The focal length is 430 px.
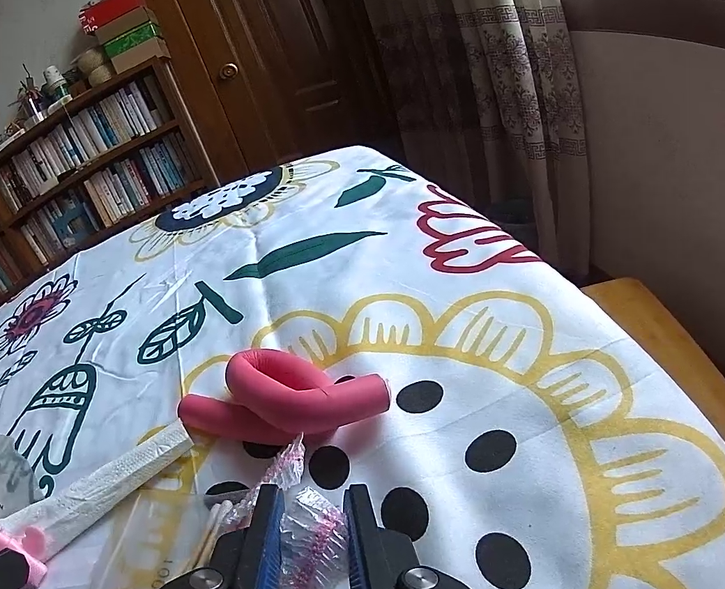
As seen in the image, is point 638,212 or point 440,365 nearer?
point 440,365

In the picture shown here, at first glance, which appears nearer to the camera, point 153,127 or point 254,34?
point 153,127

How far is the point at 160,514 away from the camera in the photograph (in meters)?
0.144

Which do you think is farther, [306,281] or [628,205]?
[628,205]

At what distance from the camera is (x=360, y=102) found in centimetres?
171.5

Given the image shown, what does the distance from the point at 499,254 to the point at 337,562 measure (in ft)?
0.620

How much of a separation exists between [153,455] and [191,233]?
290 mm

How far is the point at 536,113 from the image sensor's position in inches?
41.15

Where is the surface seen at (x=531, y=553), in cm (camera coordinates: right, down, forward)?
(5.4, 7.5, 10.6)

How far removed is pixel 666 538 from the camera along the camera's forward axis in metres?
0.094

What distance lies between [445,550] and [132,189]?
1.660m

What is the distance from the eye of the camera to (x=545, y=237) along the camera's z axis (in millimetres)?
1223

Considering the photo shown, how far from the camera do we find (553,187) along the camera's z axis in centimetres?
117.1

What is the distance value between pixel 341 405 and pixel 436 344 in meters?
0.065

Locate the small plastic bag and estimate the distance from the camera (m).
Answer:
[311,539], 0.111 m

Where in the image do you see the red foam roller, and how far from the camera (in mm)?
[294, 400], 145 mm

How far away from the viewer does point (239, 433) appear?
16.4 centimetres

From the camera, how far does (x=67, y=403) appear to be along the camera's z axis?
22.5cm

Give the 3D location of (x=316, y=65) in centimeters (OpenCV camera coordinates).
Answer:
(-16.0, -97.1, 161.3)
